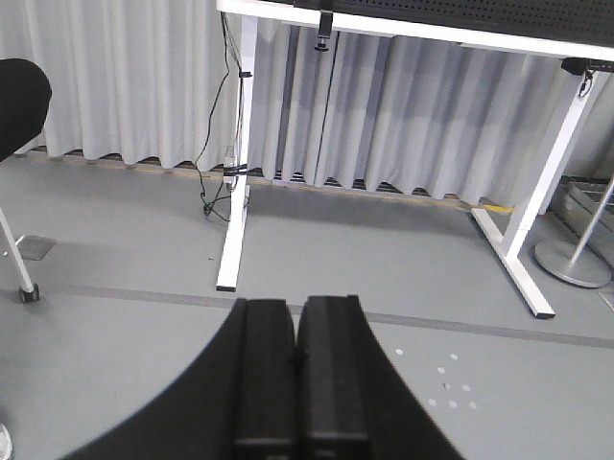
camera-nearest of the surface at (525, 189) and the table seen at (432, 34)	table seen at (432, 34)
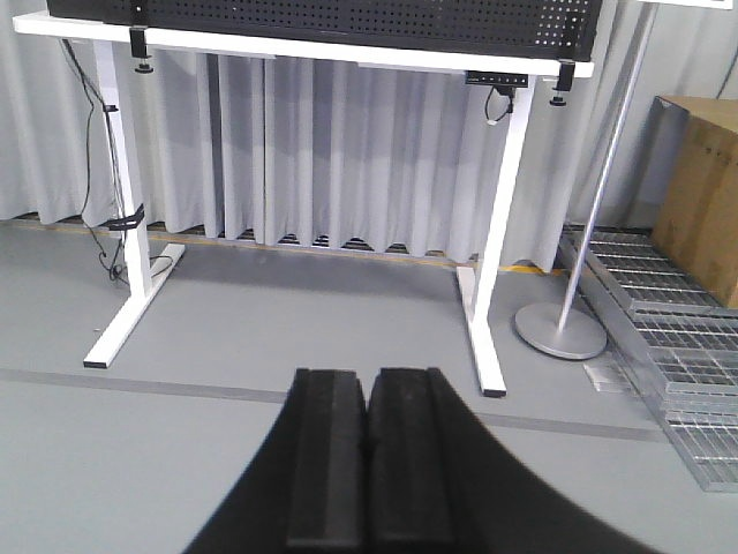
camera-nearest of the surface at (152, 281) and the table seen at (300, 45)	table seen at (300, 45)
